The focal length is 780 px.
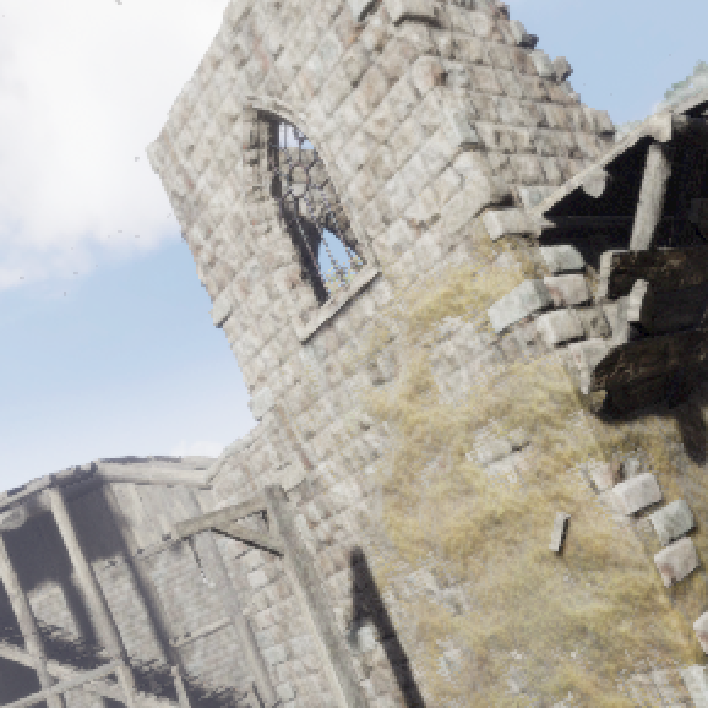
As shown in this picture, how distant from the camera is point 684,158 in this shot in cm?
867

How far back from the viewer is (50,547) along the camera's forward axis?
25123 millimetres

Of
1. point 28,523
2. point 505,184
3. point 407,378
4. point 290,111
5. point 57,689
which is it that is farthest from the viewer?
point 28,523

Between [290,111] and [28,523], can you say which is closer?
[290,111]

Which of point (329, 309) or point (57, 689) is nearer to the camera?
point (329, 309)

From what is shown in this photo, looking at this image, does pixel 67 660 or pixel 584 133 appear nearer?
pixel 584 133

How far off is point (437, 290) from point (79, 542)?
54.4ft

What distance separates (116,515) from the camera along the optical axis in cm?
2460

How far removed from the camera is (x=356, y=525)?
11.8m

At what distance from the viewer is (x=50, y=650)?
2480 cm

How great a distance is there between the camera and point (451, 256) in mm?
9586

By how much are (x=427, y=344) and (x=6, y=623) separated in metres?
20.0

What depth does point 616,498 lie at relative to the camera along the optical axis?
26.8ft

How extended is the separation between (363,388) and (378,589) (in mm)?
3095

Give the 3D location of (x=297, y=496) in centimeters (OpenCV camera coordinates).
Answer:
(-88, 238, 1287)

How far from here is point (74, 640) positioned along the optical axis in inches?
944

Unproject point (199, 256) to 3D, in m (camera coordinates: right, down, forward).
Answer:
(-2.48, -1.52, 13.97)

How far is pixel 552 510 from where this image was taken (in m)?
8.84

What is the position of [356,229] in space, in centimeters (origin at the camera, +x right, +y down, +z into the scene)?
(10, -157, 1081)

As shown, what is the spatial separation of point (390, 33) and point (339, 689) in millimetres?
8072

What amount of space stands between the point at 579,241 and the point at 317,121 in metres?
3.86

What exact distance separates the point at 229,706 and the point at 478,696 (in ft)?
47.6

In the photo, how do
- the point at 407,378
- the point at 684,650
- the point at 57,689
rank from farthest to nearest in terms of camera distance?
the point at 57,689 > the point at 407,378 > the point at 684,650
